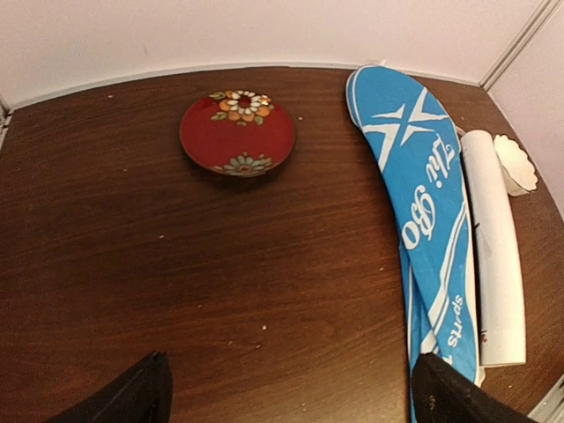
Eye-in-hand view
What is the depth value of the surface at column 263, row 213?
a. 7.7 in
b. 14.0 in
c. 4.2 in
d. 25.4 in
b
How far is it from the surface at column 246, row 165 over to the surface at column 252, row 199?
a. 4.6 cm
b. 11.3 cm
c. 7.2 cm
a
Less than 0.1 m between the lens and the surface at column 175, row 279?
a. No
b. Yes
a
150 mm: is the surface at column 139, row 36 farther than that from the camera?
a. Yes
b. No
a
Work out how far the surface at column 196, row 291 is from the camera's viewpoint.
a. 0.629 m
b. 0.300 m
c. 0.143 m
b
